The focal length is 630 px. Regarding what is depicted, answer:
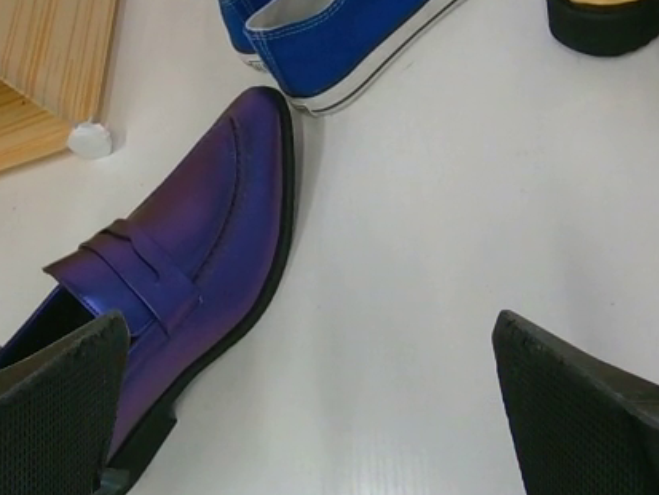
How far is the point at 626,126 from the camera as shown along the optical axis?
0.353 metres

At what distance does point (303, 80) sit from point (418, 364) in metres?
0.202

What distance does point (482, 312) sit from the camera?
34.8cm

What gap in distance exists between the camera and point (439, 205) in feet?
1.257

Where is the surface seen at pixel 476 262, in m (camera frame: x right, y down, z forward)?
(0.084, 0.009, 0.360)

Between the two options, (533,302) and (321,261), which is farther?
(321,261)

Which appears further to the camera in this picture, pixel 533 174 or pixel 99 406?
pixel 533 174

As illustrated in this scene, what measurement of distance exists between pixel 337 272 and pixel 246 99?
0.435ft

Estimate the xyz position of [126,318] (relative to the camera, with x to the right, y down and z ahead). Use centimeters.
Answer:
(-11.4, 4.0, 35.0)

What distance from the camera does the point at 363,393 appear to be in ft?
1.178

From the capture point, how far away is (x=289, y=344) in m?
0.391

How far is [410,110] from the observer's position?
41.8 centimetres

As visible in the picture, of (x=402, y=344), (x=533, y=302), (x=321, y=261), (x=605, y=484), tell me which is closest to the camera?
(x=605, y=484)

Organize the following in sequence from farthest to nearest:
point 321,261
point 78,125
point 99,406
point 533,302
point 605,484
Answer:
point 78,125
point 321,261
point 533,302
point 99,406
point 605,484

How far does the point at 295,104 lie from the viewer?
44.1 centimetres

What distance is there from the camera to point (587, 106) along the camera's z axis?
1.203 feet

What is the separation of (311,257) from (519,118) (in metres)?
0.155

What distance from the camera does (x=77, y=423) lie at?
117mm

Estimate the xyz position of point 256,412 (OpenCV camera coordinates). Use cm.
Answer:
(-4.5, 10.1, 38.2)

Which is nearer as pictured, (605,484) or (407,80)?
(605,484)

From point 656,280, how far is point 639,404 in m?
0.257

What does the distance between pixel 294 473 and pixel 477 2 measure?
0.329m

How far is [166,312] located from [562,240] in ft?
0.739
